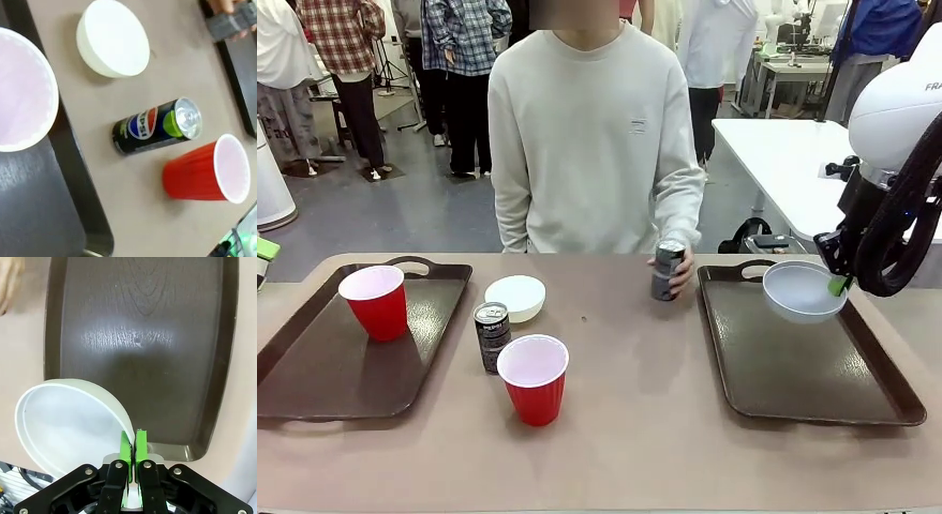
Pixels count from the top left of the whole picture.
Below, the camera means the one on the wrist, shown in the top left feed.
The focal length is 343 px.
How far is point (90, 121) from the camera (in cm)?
46.1
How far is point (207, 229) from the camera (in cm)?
57.0
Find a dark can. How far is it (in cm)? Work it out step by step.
Position in the image: (158, 125)
Edges: (151, 109), (162, 146)
Apparent size = sqrt((162 - 151)^2 + (146 - 109)^2) = 39 px
True size ≈ 4.8 cm
Depth = focal length * true size / apparent size = 343 * 4.8 / 39 = 42.2 cm
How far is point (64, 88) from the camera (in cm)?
43.9
